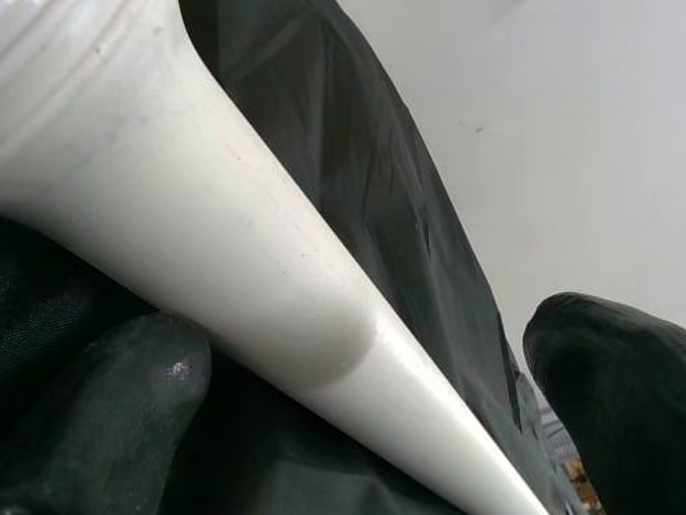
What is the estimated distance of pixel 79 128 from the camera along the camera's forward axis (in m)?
0.068

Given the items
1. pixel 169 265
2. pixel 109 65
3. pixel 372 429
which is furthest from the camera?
pixel 372 429

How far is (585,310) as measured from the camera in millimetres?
88

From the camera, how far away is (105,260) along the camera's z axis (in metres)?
0.085

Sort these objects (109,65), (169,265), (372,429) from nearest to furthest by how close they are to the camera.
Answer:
(109,65)
(169,265)
(372,429)

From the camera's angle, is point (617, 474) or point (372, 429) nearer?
point (617, 474)

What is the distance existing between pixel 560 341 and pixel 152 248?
0.064 metres

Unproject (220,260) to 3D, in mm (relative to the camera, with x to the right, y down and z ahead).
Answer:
(-20, 1, 91)

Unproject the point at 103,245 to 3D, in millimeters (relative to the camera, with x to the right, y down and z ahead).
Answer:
(-35, -2, 81)

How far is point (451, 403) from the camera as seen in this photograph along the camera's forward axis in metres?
0.149

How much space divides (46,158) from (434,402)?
0.342 ft

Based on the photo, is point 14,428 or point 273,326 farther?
point 273,326

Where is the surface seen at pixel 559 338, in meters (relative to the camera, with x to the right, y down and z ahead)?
(0.034, 0.013, 0.090)

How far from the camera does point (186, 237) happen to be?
0.084m

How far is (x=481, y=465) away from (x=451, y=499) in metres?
0.013

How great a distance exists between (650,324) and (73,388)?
7.6 centimetres

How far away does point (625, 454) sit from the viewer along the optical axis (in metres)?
0.075

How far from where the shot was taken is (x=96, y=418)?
0.216 ft

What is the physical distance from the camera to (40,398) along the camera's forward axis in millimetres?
70

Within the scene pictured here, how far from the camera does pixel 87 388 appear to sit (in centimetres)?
6.8

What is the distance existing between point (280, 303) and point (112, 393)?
38 millimetres

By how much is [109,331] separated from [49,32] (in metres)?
0.042
